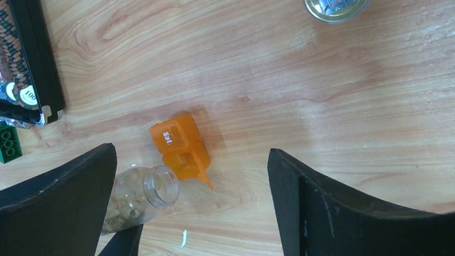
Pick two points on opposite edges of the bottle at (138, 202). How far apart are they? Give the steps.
Physical size ≈ 4.9 cm
Edge pixels: (128, 170), (144, 222)
Size in the image = √((144 − 128)² + (222 − 170)²) = 54 px
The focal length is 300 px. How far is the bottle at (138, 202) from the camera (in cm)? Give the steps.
Depth = focal length × physical size ÷ size in the image = 300 × 4.9 ÷ 54 = 27.2 cm
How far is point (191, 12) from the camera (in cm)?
24.2
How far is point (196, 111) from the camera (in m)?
0.275
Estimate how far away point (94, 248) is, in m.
0.121
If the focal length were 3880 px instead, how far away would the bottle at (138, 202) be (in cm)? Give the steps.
Depth = focal length × physical size ÷ size in the image = 3880 × 4.9 ÷ 54 = 352.1 cm
